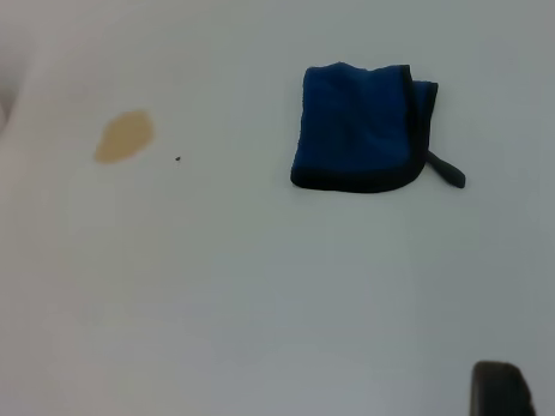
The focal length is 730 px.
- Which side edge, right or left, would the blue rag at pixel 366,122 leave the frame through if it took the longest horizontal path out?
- Left
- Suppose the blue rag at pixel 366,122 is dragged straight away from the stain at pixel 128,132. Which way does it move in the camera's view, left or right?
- Right
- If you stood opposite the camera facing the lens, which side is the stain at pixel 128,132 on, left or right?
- Right
